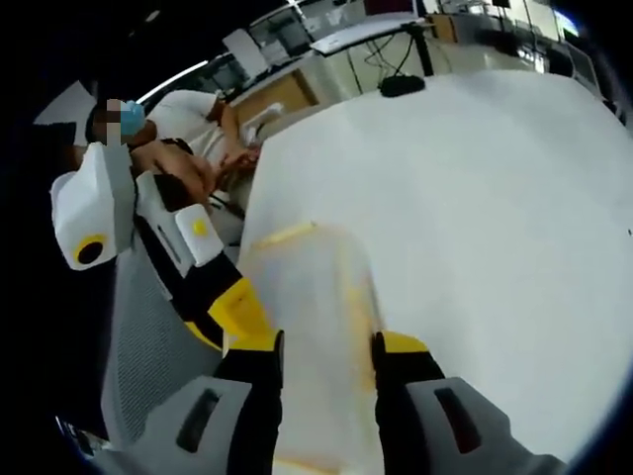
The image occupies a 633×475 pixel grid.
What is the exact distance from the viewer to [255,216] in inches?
12.73

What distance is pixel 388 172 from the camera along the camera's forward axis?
0.797 feet

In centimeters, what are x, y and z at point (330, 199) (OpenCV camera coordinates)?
(0.7, -5.2, 26.5)

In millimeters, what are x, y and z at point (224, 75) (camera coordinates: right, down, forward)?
(-1614, -2619, 2261)

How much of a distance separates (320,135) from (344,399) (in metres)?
0.403

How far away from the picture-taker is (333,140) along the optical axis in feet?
1.094

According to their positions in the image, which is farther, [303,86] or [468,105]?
[303,86]

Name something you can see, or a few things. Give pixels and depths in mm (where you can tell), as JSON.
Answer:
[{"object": "table", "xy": [495, 217], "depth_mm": 157}, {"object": "chair", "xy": [148, 336]}, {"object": "container", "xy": [311, 297], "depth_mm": 209}]

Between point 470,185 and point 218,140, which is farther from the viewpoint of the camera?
point 218,140

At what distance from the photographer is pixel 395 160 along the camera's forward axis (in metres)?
0.248

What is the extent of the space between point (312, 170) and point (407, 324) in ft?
0.836

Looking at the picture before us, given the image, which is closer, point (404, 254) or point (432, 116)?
point (404, 254)

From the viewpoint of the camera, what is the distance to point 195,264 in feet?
0.298

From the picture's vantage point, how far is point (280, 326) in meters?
0.207

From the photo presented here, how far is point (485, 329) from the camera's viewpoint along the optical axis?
122 millimetres

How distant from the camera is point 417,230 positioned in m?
0.192

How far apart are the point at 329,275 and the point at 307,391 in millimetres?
121

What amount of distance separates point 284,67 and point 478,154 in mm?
1691
